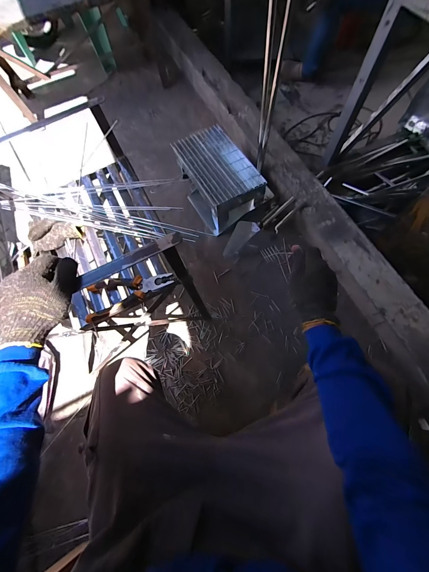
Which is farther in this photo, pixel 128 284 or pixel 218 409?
pixel 218 409

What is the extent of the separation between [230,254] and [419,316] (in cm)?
67.2

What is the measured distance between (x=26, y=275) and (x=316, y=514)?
0.528 meters

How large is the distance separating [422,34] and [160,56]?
5.124ft

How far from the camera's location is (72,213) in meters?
0.653

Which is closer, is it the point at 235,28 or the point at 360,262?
the point at 360,262

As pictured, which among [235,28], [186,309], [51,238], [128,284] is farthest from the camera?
[235,28]

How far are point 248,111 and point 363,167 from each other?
633mm

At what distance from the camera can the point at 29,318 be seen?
354 millimetres

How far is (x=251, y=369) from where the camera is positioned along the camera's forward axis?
2.880 feet

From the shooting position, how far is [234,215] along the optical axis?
1.080 metres

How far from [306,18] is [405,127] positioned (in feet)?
3.096

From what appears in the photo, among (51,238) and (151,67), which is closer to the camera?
(51,238)

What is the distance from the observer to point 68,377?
0.908 meters

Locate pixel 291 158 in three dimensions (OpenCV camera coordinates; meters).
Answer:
(0.332, -0.547, 1.105)

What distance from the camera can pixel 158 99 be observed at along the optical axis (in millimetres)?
1461

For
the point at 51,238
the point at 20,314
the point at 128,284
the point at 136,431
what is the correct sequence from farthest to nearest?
1. the point at 51,238
2. the point at 128,284
3. the point at 136,431
4. the point at 20,314

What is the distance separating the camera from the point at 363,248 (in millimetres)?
937

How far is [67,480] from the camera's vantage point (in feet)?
2.642

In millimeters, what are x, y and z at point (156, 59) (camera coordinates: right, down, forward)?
(-341, -1343, 1524)

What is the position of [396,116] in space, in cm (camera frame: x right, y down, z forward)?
(108.2, -100.8, 152.8)

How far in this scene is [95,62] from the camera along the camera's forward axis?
59.88 inches

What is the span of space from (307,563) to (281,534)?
3.9 cm
